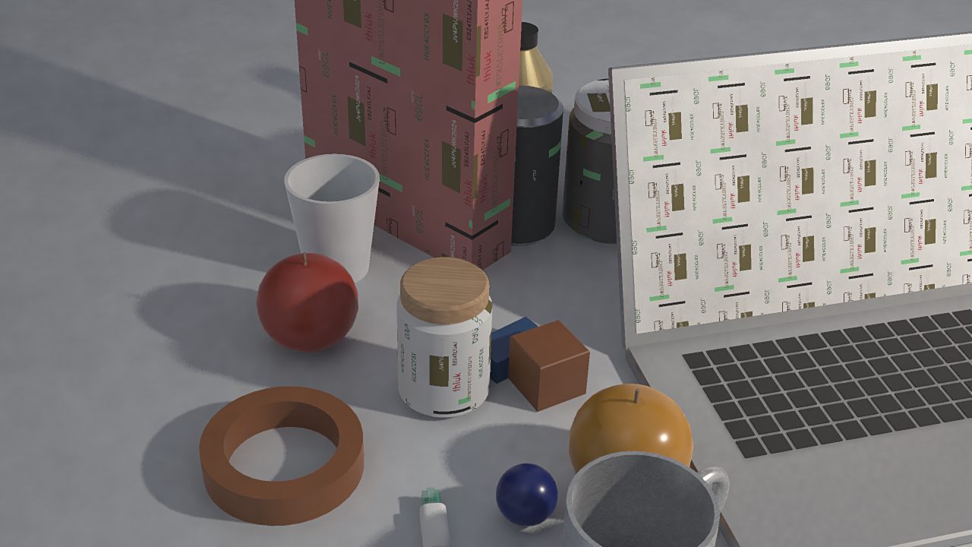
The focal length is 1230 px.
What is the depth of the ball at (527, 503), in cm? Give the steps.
Actual span ~ 3.9 cm
Opposite edges: (527, 463), (527, 526)
Apparent span = 526 - 463 = 63 px
Depth = focal length * actual span / apparent span = 1230 * 3.9 / 63 = 76.1 cm
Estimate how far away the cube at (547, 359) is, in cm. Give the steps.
Actual span ~ 5.7 cm
Opposite edges: (535, 328), (563, 402)
Apparent span = sqrt((563 - 535)**2 + (402 - 328)**2) = 79 px
Depth = focal length * actual span / apparent span = 1230 * 5.7 / 79 = 88.7 cm
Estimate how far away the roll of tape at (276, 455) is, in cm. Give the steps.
Actual span ~ 10.5 cm
Opposite edges: (201, 462), (363, 449)
Apparent span = sqrt((363 - 201)**2 + (462 - 449)**2) = 163 px
Depth = focal length * actual span / apparent span = 1230 * 10.5 / 163 = 79.2 cm
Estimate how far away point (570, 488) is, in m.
0.703
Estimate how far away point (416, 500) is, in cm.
80.4
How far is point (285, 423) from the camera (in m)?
0.855
